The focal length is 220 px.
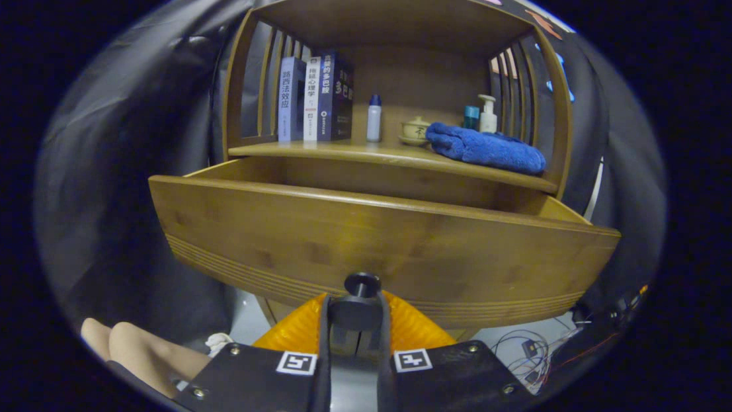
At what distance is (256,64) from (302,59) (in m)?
0.195

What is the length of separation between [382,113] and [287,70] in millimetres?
296

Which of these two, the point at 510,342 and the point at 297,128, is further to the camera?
the point at 510,342

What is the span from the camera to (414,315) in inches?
4.31

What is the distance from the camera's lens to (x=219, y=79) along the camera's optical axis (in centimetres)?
47.5

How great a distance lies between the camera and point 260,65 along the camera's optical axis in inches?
20.40

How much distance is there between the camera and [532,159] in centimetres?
26.5

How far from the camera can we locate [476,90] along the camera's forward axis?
18.99 inches

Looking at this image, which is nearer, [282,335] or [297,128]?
[282,335]

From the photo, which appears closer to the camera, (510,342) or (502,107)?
(502,107)

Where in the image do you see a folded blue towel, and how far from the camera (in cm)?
[486, 147], 26.3 cm

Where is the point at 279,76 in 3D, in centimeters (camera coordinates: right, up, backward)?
(-19.4, 34.9, -38.6)

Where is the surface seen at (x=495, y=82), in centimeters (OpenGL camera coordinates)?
(36.6, 39.7, -42.4)

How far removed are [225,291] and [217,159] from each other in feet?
1.894

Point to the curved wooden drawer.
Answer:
(383, 243)

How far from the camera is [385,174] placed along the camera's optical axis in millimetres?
375

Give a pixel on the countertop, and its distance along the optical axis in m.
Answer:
(324, 151), 0.285 m

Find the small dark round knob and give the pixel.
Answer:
[360, 284]

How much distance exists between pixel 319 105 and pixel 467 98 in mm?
410

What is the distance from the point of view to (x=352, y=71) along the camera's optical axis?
1.651 ft

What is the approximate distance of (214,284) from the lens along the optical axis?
58.6 cm
